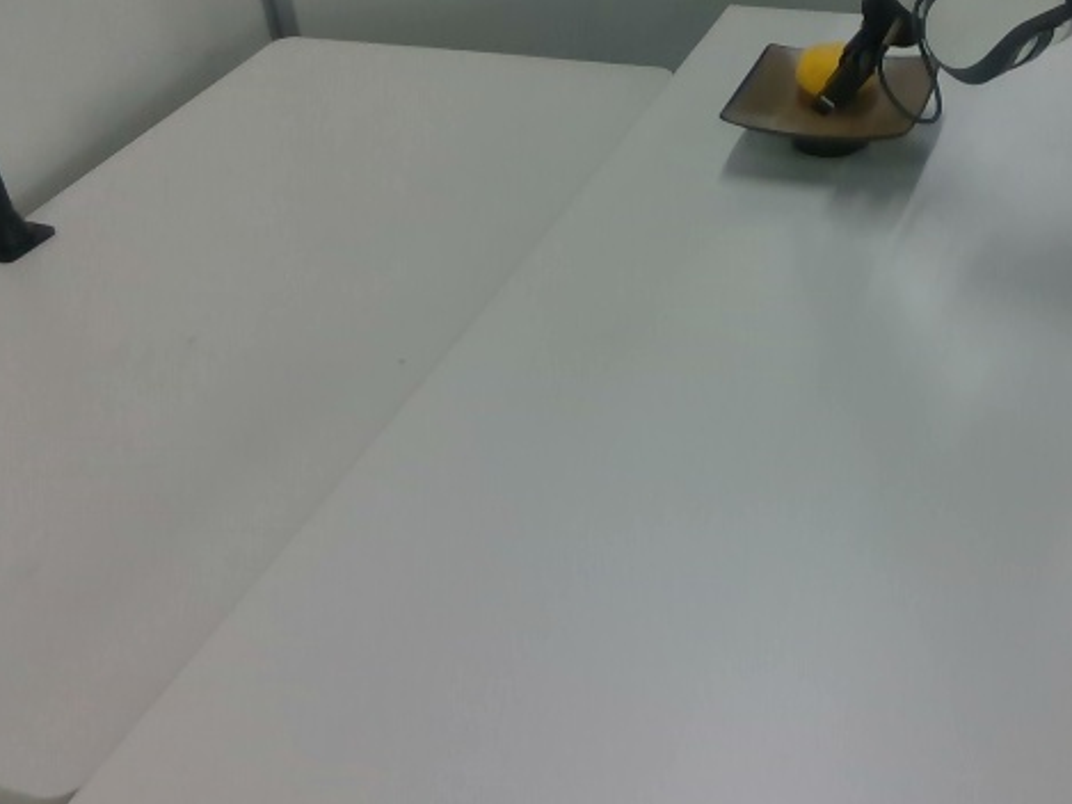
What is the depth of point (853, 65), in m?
1.390
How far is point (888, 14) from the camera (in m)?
1.365
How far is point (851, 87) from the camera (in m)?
1.410
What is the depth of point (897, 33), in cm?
137.7
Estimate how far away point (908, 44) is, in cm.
139.3
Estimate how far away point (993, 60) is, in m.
1.197
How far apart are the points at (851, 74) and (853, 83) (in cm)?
1.0
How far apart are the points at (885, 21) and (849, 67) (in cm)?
5.6
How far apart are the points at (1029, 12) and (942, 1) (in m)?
0.081
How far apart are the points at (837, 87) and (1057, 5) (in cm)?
32.2
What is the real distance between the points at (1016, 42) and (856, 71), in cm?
24.2
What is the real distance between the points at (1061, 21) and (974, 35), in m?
0.075
